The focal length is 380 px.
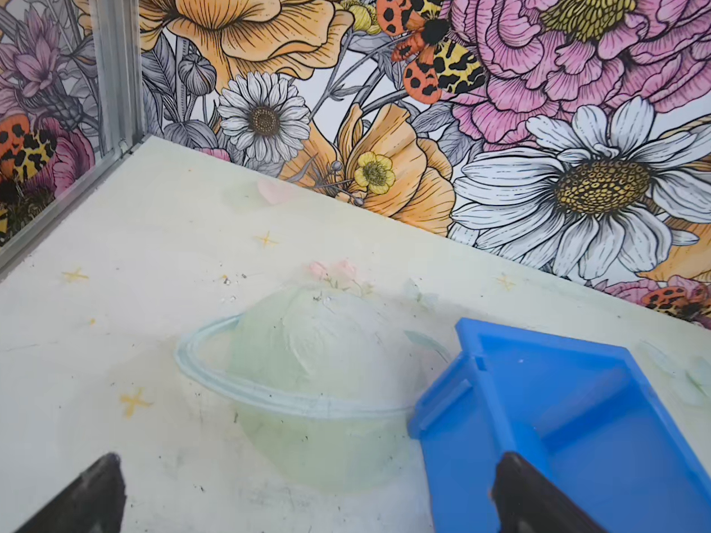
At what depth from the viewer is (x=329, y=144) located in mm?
526

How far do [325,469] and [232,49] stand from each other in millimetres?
457

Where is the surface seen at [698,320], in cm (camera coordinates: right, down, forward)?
(53.0, 7.9, 65.8)

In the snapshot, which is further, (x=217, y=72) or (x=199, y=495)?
(x=217, y=72)

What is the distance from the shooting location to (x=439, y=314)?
461mm

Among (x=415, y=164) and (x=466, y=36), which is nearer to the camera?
(x=466, y=36)

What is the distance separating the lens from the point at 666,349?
56.4cm

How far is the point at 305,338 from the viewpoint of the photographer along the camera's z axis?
1.230ft

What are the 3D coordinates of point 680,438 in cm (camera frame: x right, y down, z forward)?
(22.3, 11.2, 29.2)

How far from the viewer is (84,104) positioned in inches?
17.33

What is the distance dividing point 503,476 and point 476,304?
0.410m

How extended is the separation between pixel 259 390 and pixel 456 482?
16.6 cm

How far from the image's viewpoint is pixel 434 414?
1.005ft

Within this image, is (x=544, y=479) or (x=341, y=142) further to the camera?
(x=341, y=142)

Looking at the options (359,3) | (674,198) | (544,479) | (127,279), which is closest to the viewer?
(544,479)

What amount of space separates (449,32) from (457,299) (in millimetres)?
288

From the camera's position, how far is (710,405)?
20.16 inches

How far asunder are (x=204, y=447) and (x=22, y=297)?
8.04 inches

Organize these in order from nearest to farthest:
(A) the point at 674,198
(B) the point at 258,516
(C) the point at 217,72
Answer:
(B) the point at 258,516
(C) the point at 217,72
(A) the point at 674,198

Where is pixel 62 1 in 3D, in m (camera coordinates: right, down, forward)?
(-0.305, -0.258, 0.359)

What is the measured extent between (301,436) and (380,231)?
29.4 centimetres

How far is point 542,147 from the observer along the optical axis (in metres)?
0.504

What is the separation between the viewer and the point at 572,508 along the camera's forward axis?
0.262 ft
